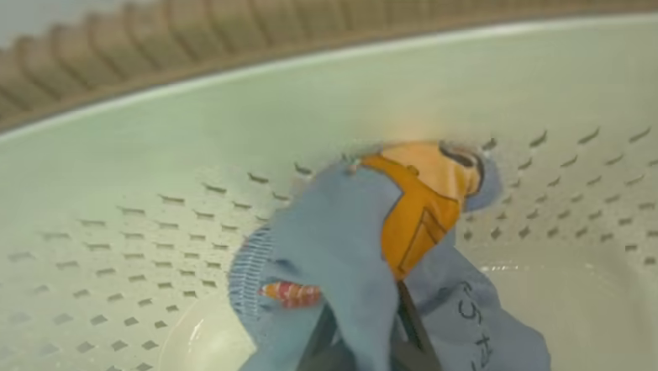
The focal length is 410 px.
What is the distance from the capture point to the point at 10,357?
0.429 ft

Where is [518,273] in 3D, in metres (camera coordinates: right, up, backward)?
(0.084, -0.039, -0.170)

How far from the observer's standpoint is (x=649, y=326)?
5.84 inches

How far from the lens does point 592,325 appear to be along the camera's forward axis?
162 millimetres

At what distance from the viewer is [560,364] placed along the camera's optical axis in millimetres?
163

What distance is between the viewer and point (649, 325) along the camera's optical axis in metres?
0.148

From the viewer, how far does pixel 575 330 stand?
0.165 m

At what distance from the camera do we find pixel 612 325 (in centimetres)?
15.8

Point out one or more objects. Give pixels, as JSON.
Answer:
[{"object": "clothes", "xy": [349, 243]}, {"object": "basket", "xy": [265, 7]}]

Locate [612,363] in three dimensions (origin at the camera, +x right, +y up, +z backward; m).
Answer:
(0.124, -0.078, -0.157)

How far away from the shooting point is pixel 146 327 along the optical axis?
16.8 centimetres
